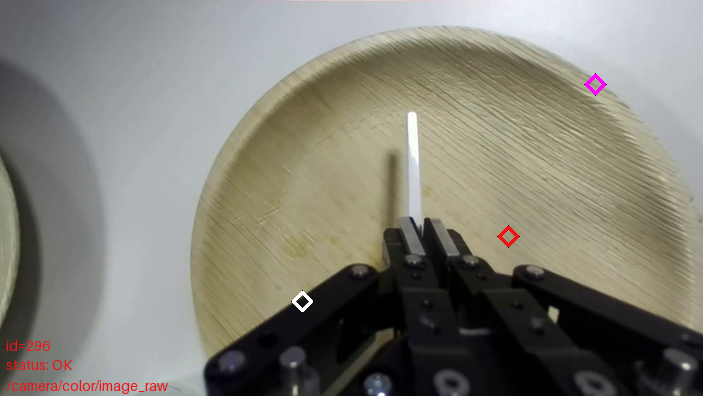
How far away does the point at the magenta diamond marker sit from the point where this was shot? about 19.1 cm
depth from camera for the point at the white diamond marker about 10.7 cm
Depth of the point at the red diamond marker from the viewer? about 21.3 cm
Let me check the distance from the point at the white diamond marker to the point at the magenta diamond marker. about 17.3 cm
